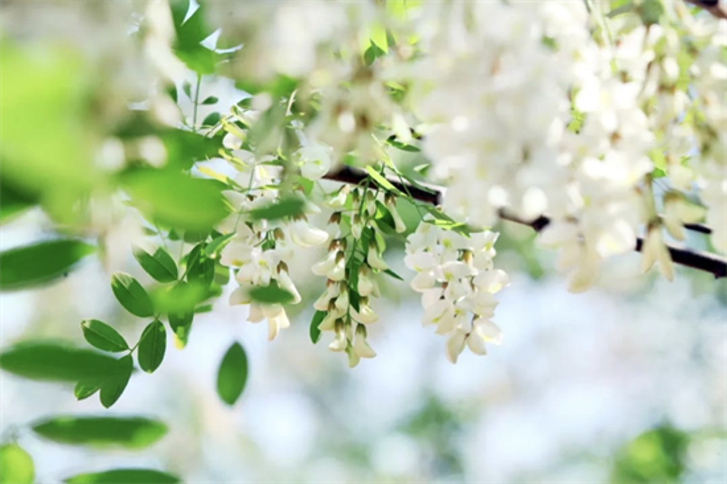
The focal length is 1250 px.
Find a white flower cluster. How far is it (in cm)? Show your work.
Pixel: (262, 237)
Edges: (233, 128), (275, 335)
Span in pixels = sqrt((275 - 233)^2 + (335 - 128)^2) = 211 px
Physical span: about 11.2 cm
Distance = focal length * physical span / span in pixels = 1250 * 11.2 / 211 = 66.4 cm
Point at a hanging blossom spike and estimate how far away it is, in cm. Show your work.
Pixel: (456, 284)
Edges: (428, 216), (479, 353)
Span in pixels = sqrt((479 - 428)^2 + (353 - 216)^2) = 146 px
Physical span: about 8.2 cm
Distance = focal length * physical span / span in pixels = 1250 * 8.2 / 146 = 70.2 cm
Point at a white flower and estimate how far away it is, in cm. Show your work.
Pixel: (656, 254)
Edges: (649, 229), (668, 279)
Span in pixels = sqrt((668 - 649)^2 + (279 - 229)^2) = 53 px
Physical span: about 2.2 cm
Distance = focal length * physical span / span in pixels = 1250 * 2.2 / 53 = 51.9 cm
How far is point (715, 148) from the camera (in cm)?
50.5
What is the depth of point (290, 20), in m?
0.432
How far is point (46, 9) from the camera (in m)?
0.398
